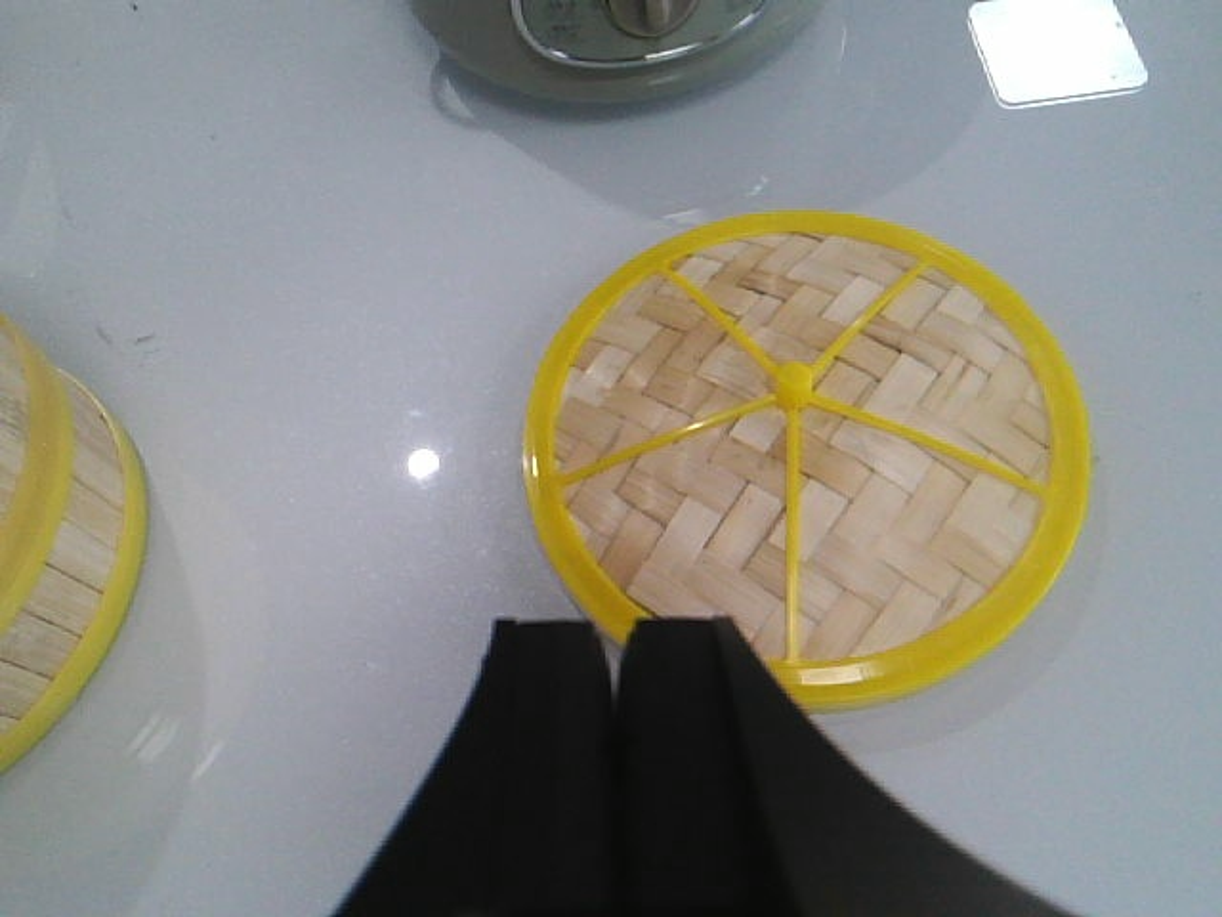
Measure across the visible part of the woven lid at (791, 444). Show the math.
Actual size ~ 21.6 cm
Opposite edges: (546, 356), (1069, 544)
Size in pixels = sqrt((1069 - 546)**2 + (544 - 356)**2) = 556 px
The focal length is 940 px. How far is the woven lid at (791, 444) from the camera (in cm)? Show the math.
Depth = focal length * actual size / size in pixels = 940 * 21.6 / 556 = 36.5 cm
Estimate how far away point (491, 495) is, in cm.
40.1
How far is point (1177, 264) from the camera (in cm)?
41.7
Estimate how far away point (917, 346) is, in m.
0.372
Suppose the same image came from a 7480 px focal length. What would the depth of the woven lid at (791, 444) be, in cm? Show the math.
Depth = focal length * actual size / size in pixels = 7480 * 21.6 / 556 = 290.6 cm
